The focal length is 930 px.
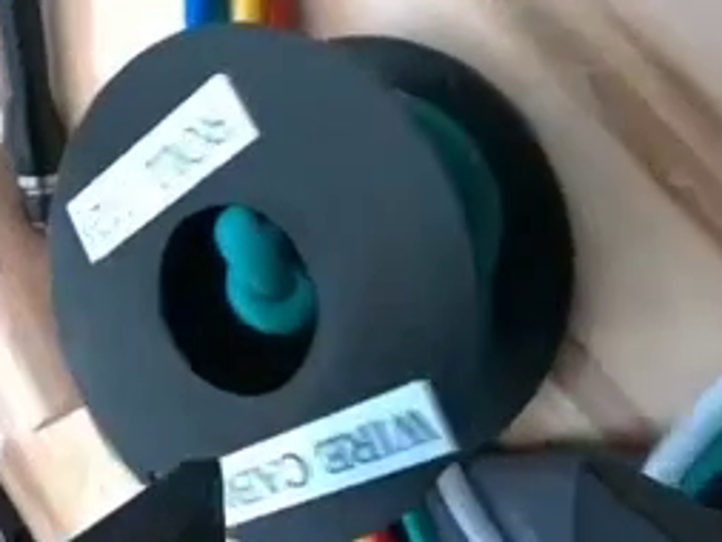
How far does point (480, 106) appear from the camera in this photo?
0.412ft

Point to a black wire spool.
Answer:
(269, 292)

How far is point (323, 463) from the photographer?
0.370 feet

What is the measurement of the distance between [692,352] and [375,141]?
0.162 feet

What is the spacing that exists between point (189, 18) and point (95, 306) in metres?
0.053

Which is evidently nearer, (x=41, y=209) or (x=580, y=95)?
(x=580, y=95)

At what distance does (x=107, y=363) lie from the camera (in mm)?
132

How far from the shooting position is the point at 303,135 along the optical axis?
0.106m

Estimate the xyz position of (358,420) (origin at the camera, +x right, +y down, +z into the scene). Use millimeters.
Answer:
(0, 18, 108)

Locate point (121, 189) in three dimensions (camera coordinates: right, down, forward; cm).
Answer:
(-3.3, -1.1, 12.4)

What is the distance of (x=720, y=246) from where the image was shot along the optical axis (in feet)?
0.362

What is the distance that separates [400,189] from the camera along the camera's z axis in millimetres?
102

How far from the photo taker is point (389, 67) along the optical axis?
0.131 metres

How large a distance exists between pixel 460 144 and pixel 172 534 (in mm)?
65

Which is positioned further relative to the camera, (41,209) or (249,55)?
(41,209)

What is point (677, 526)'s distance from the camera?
8.5 cm

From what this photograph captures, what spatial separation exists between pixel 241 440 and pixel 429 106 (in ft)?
0.165
